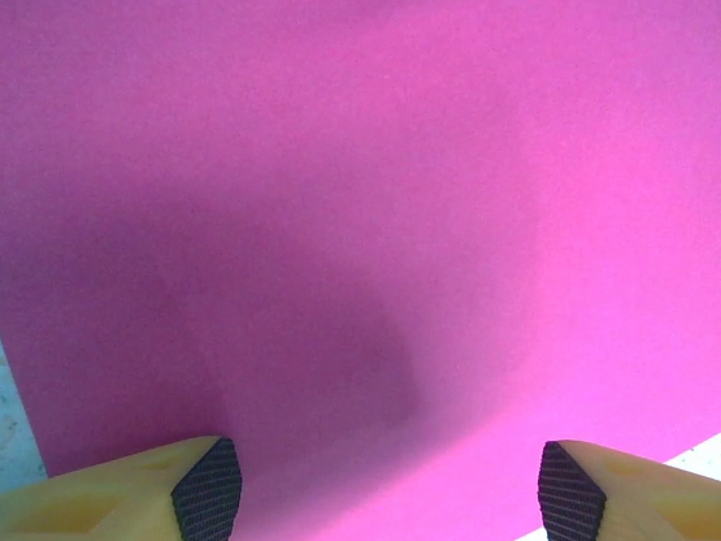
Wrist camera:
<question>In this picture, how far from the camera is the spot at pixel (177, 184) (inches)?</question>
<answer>3.3</answer>
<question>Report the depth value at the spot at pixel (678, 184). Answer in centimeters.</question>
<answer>12.8</answer>
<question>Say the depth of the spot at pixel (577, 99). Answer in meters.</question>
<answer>0.111</answer>
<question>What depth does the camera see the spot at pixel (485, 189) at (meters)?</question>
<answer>0.105</answer>
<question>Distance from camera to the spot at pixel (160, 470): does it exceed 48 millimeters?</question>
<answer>Yes.</answer>
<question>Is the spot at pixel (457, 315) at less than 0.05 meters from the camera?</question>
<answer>No.</answer>
